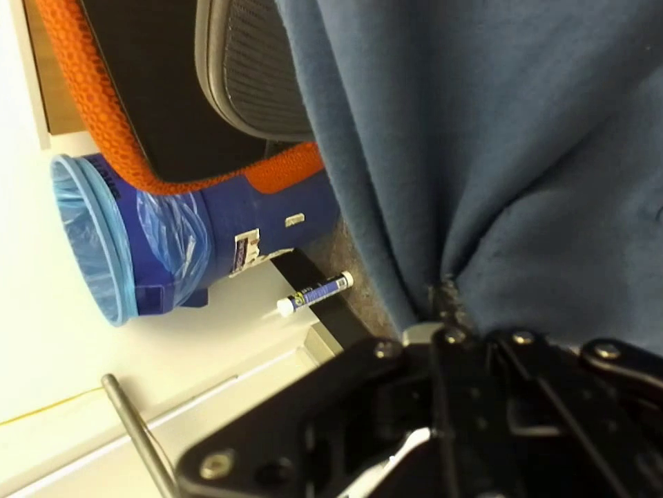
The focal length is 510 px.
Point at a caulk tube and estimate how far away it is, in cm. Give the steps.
Pixel: (316, 293)
Endpoints: (277, 311), (352, 277)
Size in the image = √((352 - 277)² + (311 - 277)²) = 82 px
True size ≈ 29.9 cm
Distance = focal length × true size / size in the image = 510 × 29.9 / 82 = 186.0 cm
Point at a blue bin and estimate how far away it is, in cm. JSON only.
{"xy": [224, 227], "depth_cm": 148.1}
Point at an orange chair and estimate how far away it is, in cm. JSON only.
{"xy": [82, 84], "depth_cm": 67.1}
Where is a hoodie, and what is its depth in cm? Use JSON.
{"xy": [507, 173], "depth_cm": 14.2}
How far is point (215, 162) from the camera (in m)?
0.83
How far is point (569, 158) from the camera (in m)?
0.14
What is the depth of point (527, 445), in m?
0.09
